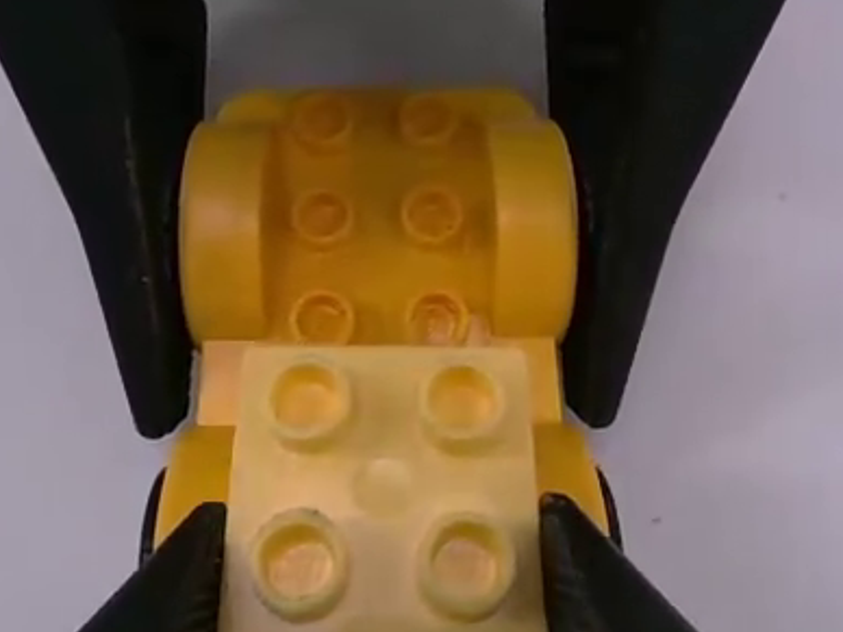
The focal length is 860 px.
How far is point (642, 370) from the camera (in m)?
0.145
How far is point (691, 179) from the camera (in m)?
0.111
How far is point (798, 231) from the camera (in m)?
0.156
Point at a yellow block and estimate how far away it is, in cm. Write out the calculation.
Position in the image: (383, 609)
Endpoints: (227, 545), (537, 545)
Span in pixels = 537 - 227 = 310 px
True span ≈ 3.1 cm
Distance = focal length × true span / span in pixels = 860 × 3.1 / 310 = 8.6 cm
